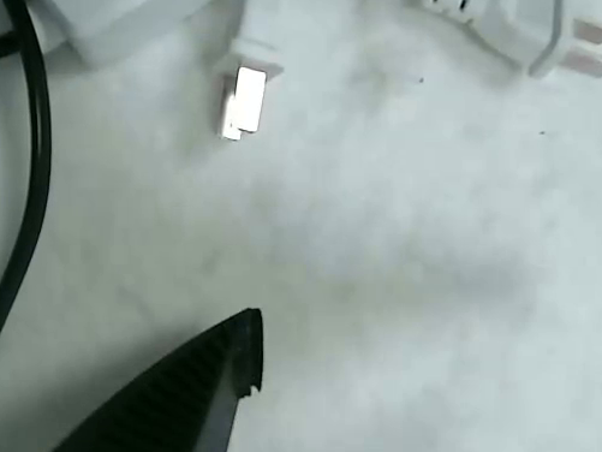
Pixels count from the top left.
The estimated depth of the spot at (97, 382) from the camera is 13 cm.
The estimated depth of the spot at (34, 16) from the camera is 13 cm.
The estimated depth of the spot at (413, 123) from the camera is 14 cm.
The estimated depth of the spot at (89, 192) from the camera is 13 cm.
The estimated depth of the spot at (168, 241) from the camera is 13 cm.
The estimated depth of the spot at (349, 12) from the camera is 14 cm.
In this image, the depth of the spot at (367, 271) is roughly 14 cm.
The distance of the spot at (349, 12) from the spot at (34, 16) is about 8 cm.
